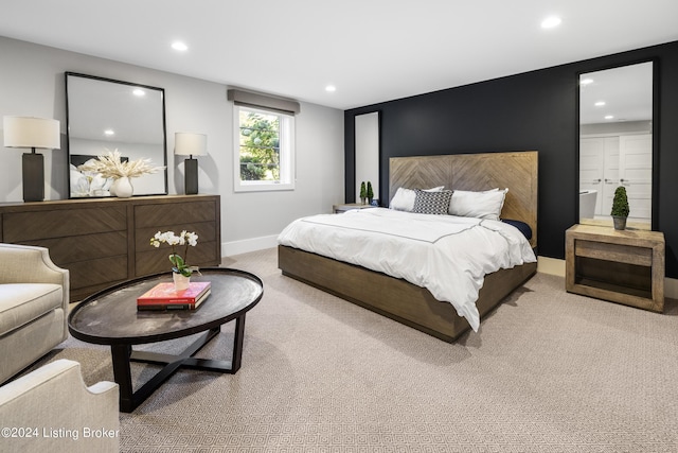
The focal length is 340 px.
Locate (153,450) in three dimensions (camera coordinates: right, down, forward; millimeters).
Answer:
(-800, 962, 1483)

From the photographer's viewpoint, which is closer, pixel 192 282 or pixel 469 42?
pixel 192 282

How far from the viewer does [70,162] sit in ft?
11.7

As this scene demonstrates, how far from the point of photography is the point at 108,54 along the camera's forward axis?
12.0 ft

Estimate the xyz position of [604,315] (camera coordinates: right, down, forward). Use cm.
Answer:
(224, 75, 291)

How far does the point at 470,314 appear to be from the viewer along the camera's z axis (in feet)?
7.58

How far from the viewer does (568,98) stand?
154 inches

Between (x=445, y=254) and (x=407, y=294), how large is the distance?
16.9 inches

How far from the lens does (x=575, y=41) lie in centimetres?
329

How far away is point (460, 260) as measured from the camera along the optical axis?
2.53 m

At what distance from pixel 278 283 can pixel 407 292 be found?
165 cm

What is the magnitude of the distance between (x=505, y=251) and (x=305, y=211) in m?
3.67

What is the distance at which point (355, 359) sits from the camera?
2.24 m

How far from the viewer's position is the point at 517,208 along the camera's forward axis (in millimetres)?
4258

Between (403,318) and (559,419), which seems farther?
(403,318)

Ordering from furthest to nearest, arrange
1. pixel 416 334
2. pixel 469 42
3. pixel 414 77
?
pixel 414 77 → pixel 469 42 → pixel 416 334

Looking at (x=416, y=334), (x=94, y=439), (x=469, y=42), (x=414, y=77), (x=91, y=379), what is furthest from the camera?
(x=414, y=77)

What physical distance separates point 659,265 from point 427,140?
125 inches

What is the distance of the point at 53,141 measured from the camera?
10.1 ft

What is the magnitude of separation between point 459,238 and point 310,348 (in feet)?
4.78

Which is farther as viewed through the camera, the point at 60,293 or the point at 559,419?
the point at 60,293

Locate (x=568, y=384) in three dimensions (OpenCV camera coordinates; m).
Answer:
(1.29, 0.89, 1.94)

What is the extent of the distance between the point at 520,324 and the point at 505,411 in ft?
3.91
